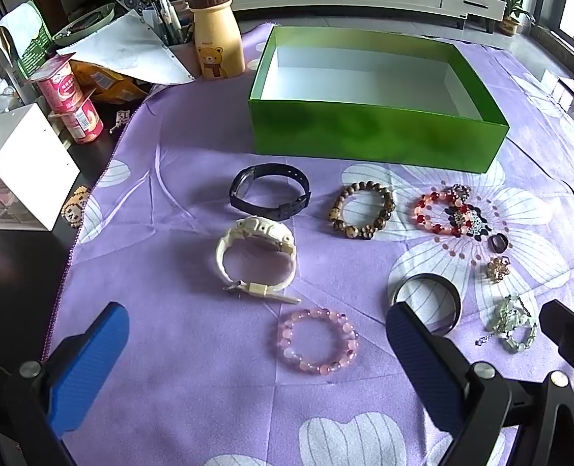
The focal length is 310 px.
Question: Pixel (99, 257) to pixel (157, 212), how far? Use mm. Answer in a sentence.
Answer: Pixel (99, 257) and pixel (157, 212) are 76 millimeters apart.

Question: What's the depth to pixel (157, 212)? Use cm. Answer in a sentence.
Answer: The estimated depth of pixel (157, 212) from the camera is 29.4 centimeters.

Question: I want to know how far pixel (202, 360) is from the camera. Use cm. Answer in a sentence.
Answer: The z-distance from the camera to pixel (202, 360) is 22.1 centimeters.

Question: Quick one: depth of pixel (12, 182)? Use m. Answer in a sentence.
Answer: The range from the camera to pixel (12, 182) is 0.224 meters.

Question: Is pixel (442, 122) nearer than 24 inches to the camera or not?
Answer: yes

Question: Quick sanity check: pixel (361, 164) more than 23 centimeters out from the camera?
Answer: yes

